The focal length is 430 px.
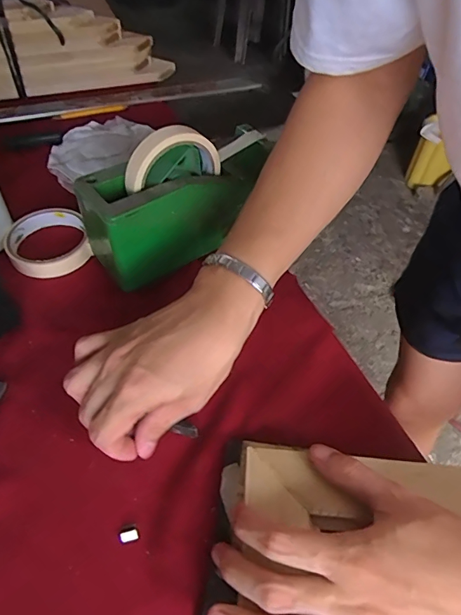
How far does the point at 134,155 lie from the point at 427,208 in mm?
1603

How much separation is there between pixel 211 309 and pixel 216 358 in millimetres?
33

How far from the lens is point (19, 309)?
39.6 cm

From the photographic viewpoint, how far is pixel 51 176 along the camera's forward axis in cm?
54.7

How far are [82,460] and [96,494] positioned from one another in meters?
0.029

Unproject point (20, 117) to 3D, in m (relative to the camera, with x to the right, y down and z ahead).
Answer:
(-0.303, -0.274, 0.622)

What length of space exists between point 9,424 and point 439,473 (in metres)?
0.319

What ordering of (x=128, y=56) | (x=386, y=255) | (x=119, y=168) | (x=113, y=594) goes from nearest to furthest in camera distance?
(x=113, y=594) < (x=119, y=168) < (x=128, y=56) < (x=386, y=255)

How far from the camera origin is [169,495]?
30.5cm

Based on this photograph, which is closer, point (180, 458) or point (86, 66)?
point (180, 458)

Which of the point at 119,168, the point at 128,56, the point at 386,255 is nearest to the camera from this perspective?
the point at 119,168

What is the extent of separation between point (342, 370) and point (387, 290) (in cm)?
118.4

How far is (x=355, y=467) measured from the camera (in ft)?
0.910

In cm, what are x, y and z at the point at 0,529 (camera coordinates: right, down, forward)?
(-15.4, 14.8, 28.6)

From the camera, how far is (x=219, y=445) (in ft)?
1.076

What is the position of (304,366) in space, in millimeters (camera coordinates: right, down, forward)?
(66, 52, 382)

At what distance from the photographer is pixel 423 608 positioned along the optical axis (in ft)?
0.720

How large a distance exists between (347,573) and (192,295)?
0.623 ft

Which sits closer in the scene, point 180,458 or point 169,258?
point 180,458

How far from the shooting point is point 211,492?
0.306m

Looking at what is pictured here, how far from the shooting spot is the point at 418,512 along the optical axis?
0.245m

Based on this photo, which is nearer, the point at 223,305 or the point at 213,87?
the point at 223,305

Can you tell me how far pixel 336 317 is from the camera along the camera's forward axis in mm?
1350
